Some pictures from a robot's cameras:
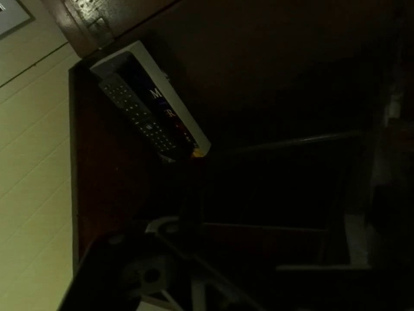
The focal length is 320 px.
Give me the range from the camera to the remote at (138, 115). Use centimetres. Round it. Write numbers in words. Forty-seven centimetres.
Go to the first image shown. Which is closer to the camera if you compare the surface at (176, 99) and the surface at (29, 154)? The surface at (176, 99).
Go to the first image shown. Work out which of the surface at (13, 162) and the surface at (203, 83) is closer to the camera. The surface at (203, 83).
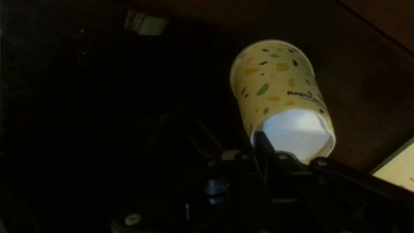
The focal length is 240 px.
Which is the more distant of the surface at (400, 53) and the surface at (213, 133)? The surface at (213, 133).
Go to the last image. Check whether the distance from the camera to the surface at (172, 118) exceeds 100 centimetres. Nope.
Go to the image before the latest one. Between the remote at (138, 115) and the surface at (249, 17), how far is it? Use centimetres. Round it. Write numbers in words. Twenty-two centimetres.
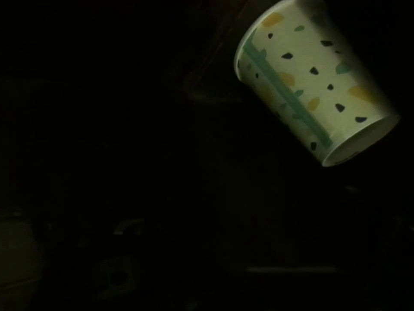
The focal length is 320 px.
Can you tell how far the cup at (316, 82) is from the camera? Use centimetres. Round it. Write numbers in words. Twenty-three centimetres.
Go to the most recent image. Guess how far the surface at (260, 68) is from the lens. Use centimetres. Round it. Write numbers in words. Twenty-five centimetres.
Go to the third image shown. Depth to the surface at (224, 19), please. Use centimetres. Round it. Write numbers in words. Twenty-four centimetres.
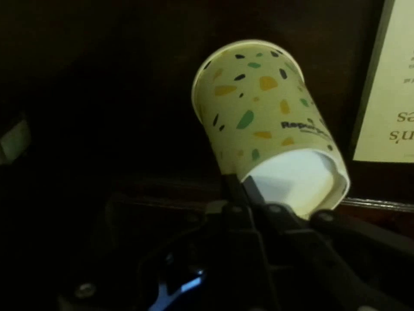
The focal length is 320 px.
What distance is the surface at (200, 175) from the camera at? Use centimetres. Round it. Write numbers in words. Thirty-five centimetres.
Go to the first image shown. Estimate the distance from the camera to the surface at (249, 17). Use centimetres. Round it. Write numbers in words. Thirty-four centimetres.
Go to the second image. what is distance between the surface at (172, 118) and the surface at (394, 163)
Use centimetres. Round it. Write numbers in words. Twenty-nine centimetres.
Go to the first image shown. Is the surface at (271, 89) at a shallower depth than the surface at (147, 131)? Yep.
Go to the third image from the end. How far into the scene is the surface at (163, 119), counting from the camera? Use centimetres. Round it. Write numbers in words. Forty centimetres.
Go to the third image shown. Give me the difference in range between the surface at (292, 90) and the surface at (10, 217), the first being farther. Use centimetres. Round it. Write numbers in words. Nine centimetres.
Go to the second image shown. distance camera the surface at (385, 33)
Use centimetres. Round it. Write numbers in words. Twenty-two centimetres.
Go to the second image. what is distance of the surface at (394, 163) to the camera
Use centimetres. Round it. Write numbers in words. Twenty-two centimetres.
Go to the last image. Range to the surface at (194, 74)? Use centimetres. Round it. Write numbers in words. Twenty-eight centimetres.
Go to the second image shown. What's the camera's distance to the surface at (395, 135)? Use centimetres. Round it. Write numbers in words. Twenty-three centimetres.
